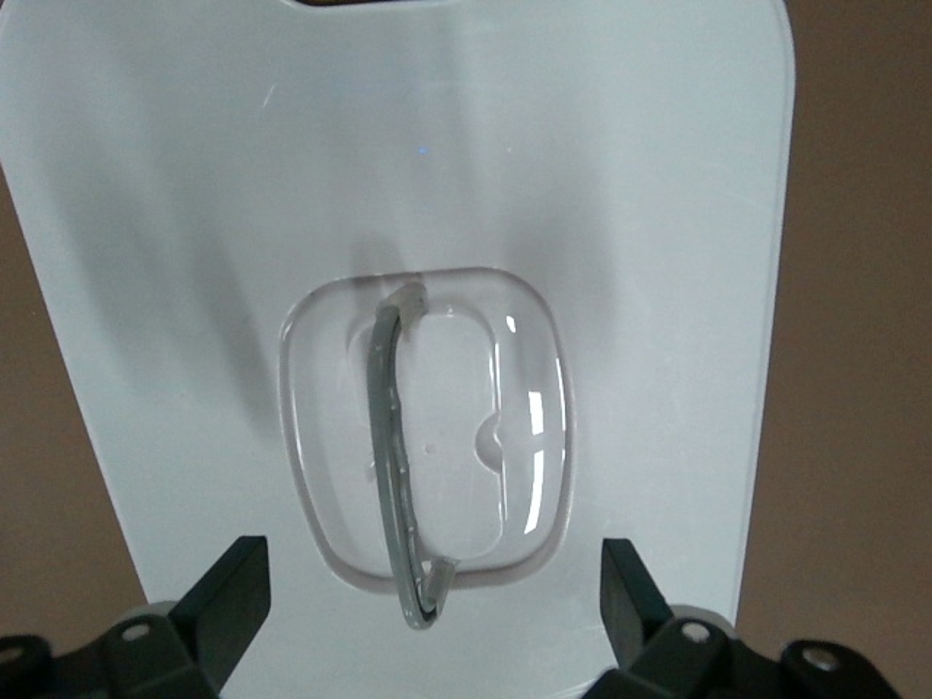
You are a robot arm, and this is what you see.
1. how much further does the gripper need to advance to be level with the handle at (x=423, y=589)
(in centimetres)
Around 3.3 cm to go.
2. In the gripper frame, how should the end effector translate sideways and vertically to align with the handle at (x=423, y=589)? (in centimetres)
Move the gripper 0.7 cm to the left and 2.3 cm down.
